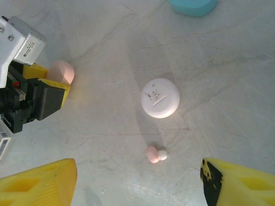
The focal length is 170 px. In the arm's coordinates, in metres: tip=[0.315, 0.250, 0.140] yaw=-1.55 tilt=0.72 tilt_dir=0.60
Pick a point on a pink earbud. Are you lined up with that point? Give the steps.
Pink earbud: at (152, 154)
Where the gripper would land if it went straight down: (183, 143)
Offset right in the image ≈ -0.038 m
Offset up in the image ≈ -0.014 m
Image right, in the arm's axes = (cos(yaw), sin(yaw)) = (cos(-1.55), sin(-1.55)) = (0.021, -1.000)
Image up, in the arm's axes = (-sin(yaw), cos(yaw)) = (1.000, 0.021)
Move = offset right * image right + offset up * image up = -0.038 * (0.021, -1.000) + (-0.014) * (1.000, 0.021) = (-0.015, 0.038) m
Goal = tip + move = (0.315, 0.250) + (-0.015, 0.038) = (0.300, 0.288) m
Distance to move = sqrt((-0.015)^2 + 0.038^2) = 0.041 m
Lined up (within 0.02 m)? 0.041 >= 0.02, so no
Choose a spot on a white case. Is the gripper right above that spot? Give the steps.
White case: at (160, 98)
Where the gripper would land if it went straight down: (183, 143)
Offset right in the image ≈ -0.020 m
Offset up in the image ≈ 0.053 m
Image right, in the arm's axes = (cos(yaw), sin(yaw)) = (cos(-1.55), sin(-1.55)) = (0.021, -1.000)
Image up, in the arm's axes = (-sin(yaw), cos(yaw)) = (1.000, 0.021)
Move = offset right * image right + offset up * image up = -0.020 * (0.021, -1.000) + 0.053 * (1.000, 0.021) = (0.053, 0.021) m
Goal = tip + move = (0.315, 0.250) + (0.053, 0.021) = (0.368, 0.271) m
Distance to move = sqrt(0.053^2 + 0.021^2) = 0.057 m
Lined up (within 0.02 m)? 0.057 >= 0.02, so no
